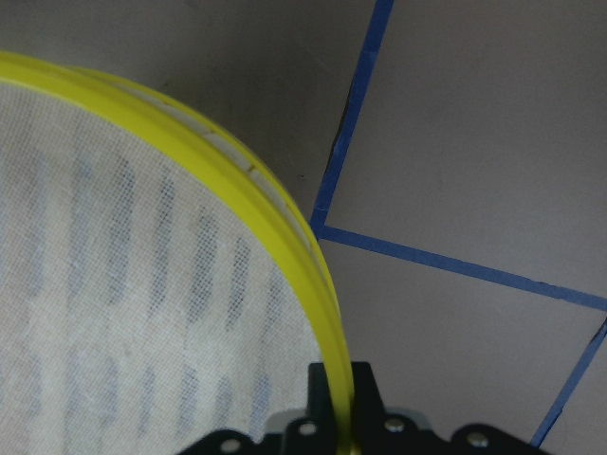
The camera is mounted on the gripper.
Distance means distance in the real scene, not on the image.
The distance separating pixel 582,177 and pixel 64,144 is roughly 30.2 cm.
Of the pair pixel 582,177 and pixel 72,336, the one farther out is pixel 582,177.
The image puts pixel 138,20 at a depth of 25.1 cm.
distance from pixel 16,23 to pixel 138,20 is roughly 7.0 cm
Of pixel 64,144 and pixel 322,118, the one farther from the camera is pixel 322,118.
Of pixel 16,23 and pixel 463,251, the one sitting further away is pixel 463,251.
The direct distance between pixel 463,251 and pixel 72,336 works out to 24.3 cm.
